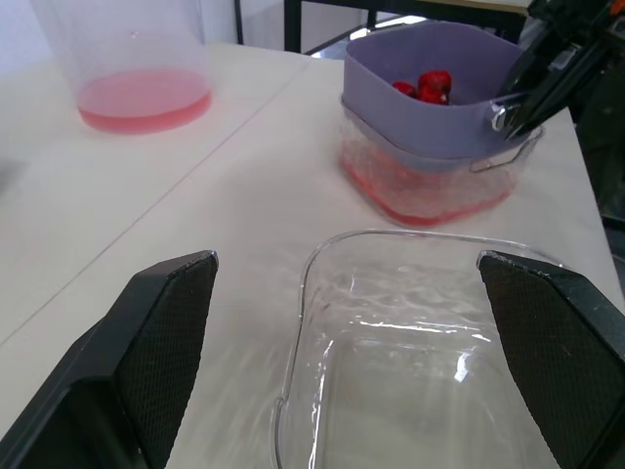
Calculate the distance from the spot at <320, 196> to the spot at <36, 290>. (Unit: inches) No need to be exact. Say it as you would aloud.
Nine inches

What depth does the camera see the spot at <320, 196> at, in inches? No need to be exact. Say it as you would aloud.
Fourteen inches

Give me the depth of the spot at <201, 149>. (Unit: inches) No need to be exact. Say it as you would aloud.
Sixteen inches

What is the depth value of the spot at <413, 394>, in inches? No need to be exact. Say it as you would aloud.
Nine inches

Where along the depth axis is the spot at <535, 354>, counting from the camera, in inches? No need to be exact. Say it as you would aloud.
Three inches

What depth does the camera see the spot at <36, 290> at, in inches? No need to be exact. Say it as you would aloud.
Eleven inches

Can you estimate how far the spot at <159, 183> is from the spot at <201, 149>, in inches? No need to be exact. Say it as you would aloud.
Three inches

